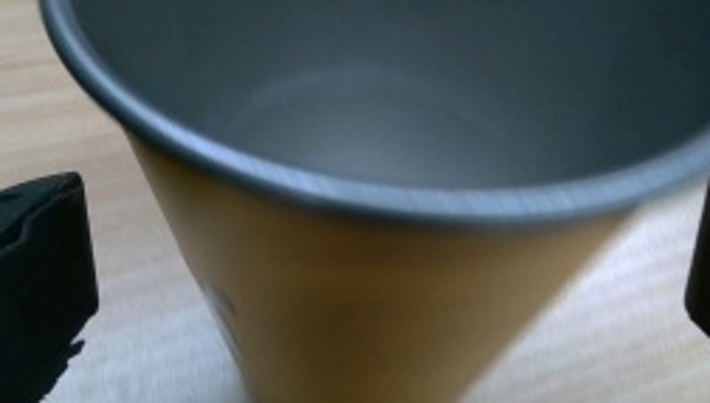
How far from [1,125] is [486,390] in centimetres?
17.1

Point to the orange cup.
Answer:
[367, 243]

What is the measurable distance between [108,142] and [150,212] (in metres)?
0.033

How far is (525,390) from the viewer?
160 mm

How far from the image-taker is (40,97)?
205mm

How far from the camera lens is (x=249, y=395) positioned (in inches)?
6.03

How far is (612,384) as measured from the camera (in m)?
0.162

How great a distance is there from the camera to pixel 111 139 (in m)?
0.196

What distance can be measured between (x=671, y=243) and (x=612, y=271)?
0.024 m

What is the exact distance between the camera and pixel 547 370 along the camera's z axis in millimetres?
163

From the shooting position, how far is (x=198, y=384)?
154 mm

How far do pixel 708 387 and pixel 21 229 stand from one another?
0.545 feet

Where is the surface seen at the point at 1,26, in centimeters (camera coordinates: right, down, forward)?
(-13.6, -6.7, 22.5)

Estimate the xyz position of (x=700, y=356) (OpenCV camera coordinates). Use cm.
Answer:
(9.1, 4.1, 16.8)

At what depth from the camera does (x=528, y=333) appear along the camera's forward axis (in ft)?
0.552
